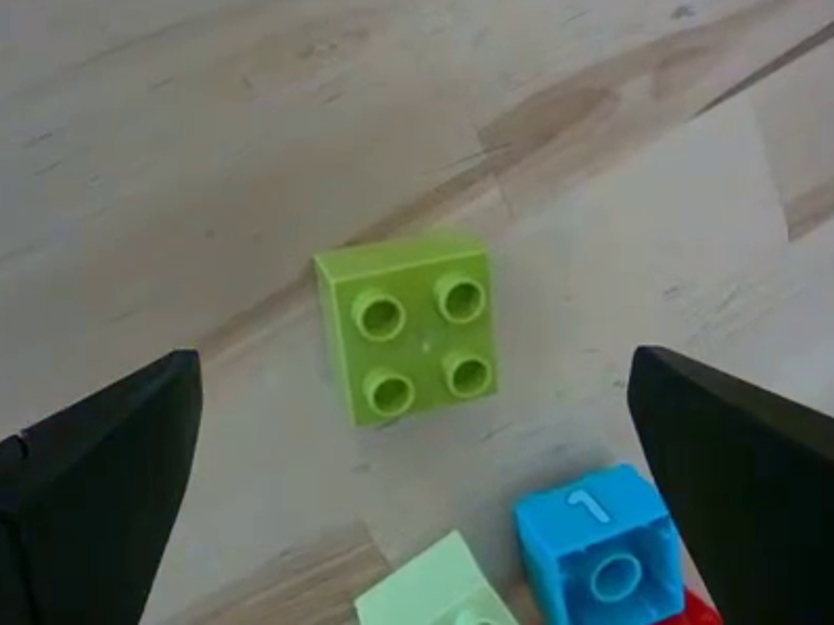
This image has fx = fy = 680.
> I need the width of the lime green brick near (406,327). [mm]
32 mm
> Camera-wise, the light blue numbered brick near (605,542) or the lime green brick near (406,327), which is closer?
The lime green brick is closer to the camera.
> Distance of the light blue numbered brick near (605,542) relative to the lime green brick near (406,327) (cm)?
approx 7.6 cm
